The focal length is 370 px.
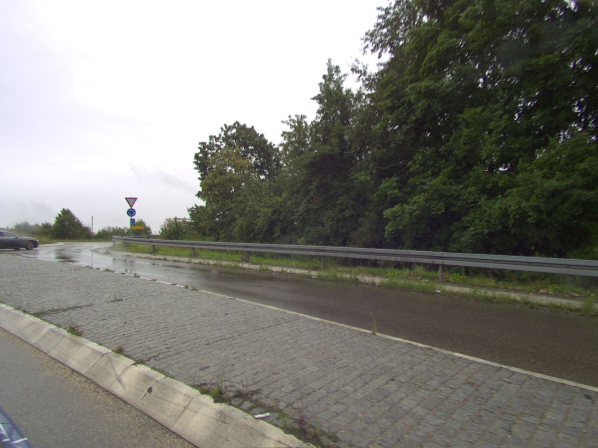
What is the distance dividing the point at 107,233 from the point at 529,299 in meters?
65.0

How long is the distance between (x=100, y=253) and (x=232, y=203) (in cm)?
938

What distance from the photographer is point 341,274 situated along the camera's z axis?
1063cm

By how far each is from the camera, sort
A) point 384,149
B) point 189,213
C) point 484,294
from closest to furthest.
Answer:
point 484,294 < point 384,149 < point 189,213

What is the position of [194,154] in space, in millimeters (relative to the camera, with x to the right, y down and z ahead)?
(-10228, -6602, 36093)

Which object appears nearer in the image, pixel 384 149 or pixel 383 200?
pixel 383 200

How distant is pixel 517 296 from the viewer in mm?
7701

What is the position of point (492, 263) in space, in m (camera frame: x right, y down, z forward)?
(4.35, 0.86, 8.58)

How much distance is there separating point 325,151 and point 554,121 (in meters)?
8.45

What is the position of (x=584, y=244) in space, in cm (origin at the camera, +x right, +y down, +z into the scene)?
(762, 54, 1026)

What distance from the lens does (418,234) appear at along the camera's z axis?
12.7 metres

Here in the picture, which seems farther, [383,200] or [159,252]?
[159,252]

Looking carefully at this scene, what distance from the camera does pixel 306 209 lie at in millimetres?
18989

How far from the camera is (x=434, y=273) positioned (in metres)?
10.2

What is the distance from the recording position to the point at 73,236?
57767 mm

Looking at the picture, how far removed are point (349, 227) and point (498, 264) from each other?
8.65 m

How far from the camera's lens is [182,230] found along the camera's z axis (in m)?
30.2

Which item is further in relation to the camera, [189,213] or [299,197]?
[189,213]

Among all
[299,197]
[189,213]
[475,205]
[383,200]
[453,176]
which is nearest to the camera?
[475,205]

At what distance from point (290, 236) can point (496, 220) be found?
11.7m

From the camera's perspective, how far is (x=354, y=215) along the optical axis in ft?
55.5

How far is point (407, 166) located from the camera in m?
15.6

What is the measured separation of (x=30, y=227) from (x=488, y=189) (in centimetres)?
6918
